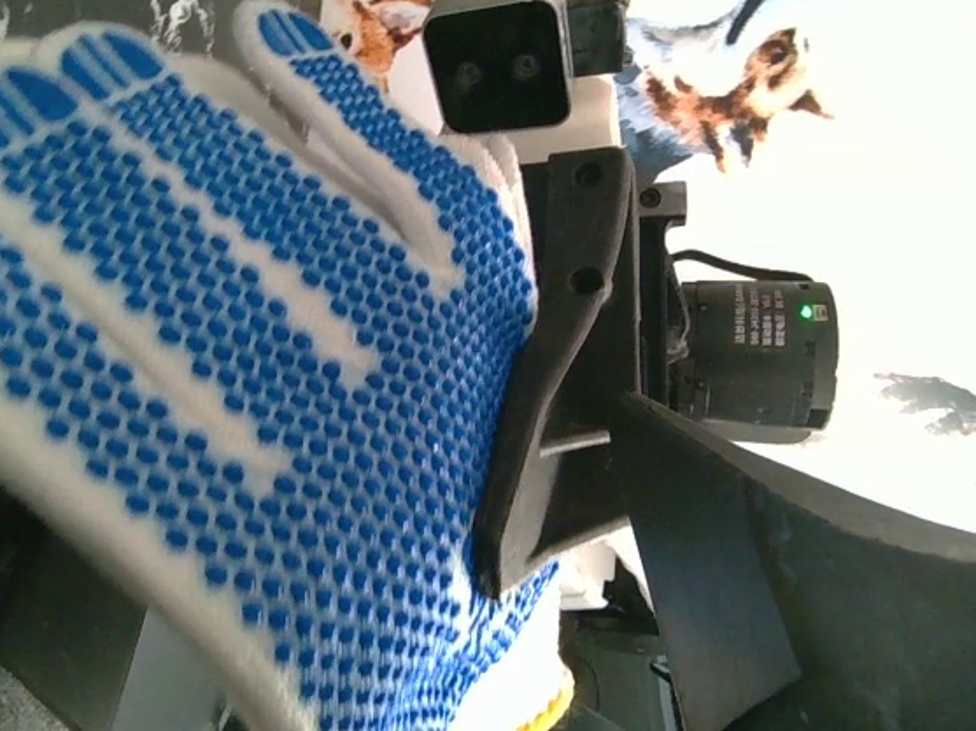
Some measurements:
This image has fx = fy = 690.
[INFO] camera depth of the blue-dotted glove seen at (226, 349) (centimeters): 10
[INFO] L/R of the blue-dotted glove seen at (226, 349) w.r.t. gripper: left
